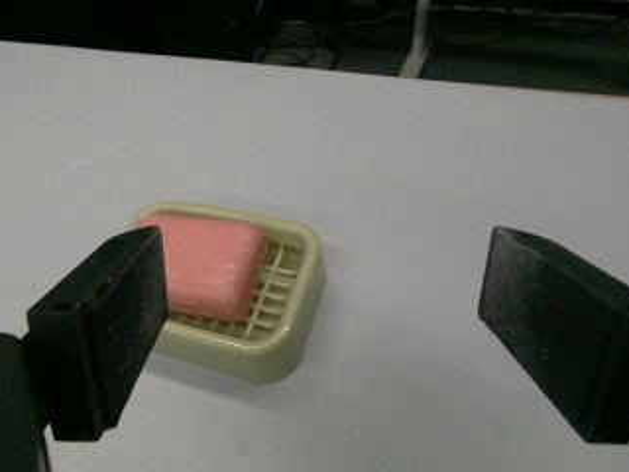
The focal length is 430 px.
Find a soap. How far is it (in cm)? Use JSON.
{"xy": [207, 264], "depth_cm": 22.2}
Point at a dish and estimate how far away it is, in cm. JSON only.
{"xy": [289, 325], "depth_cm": 20.9}
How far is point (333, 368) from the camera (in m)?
0.22
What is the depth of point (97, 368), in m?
0.07
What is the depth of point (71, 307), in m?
0.07
